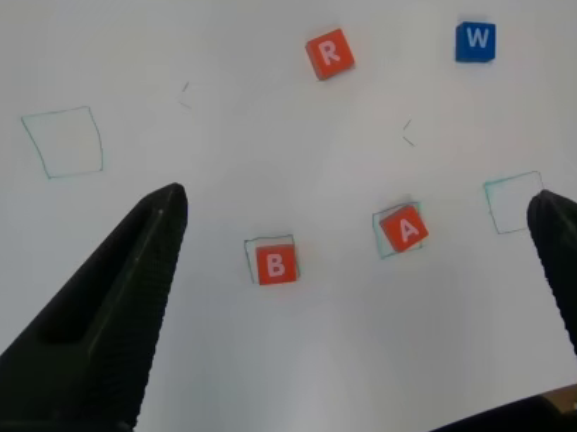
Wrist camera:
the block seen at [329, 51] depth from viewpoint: 36 centimetres.
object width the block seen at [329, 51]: 3 centimetres.
